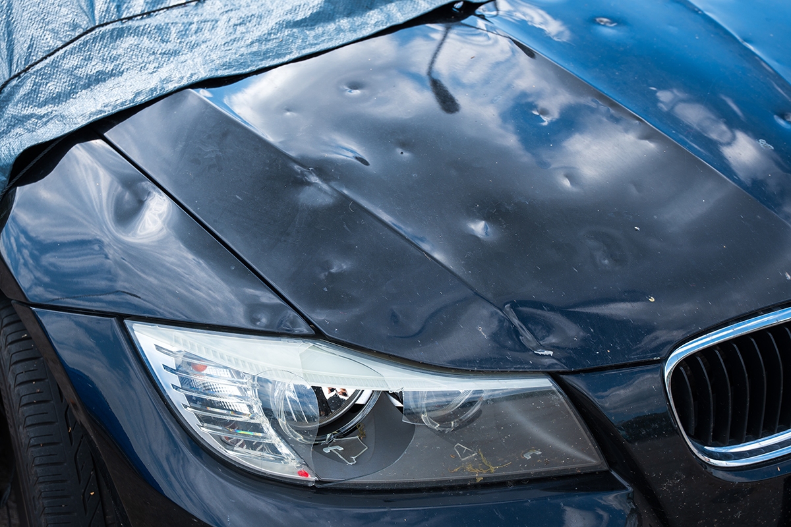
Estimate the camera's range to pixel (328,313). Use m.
About 0.78 m
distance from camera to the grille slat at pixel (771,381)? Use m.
About 0.85 m
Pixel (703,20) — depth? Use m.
About 1.10 m
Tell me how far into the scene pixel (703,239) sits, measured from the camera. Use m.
About 0.85 m
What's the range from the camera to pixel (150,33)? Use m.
About 1.10 m
